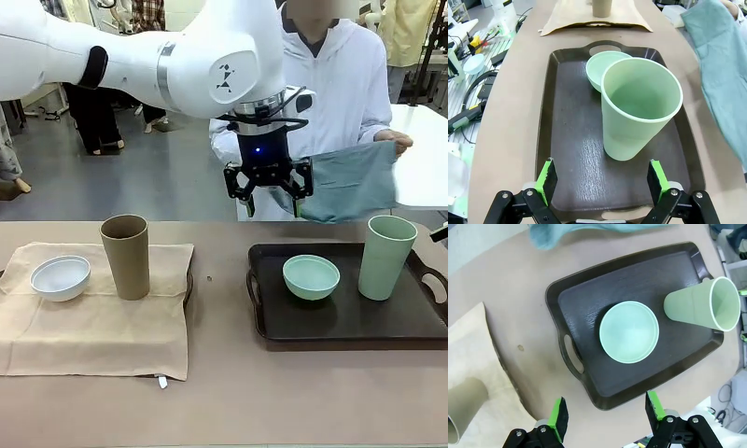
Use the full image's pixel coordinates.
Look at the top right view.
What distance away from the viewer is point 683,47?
0.476m

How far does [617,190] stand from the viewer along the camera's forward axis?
0.259 m

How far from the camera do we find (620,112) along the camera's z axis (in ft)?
0.484

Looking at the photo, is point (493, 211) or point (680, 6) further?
point (680, 6)

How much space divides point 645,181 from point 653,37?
0.443 metres

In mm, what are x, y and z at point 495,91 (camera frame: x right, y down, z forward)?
(-264, -63, 370)

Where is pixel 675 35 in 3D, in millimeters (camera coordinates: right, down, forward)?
(272, -289, 515)

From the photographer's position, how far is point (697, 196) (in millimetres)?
85

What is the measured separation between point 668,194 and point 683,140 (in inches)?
9.37

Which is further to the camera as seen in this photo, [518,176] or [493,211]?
[518,176]

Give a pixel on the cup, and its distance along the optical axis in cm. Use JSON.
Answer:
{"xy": [639, 107], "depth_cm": 25.1}

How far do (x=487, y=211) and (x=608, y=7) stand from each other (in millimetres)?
676

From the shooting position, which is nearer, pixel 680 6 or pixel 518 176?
pixel 518 176

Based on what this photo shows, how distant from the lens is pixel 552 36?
1.605 ft

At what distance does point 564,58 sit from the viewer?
419 mm

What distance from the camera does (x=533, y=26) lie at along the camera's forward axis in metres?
0.534

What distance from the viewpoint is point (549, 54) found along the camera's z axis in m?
0.439

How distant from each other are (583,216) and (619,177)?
0.089m
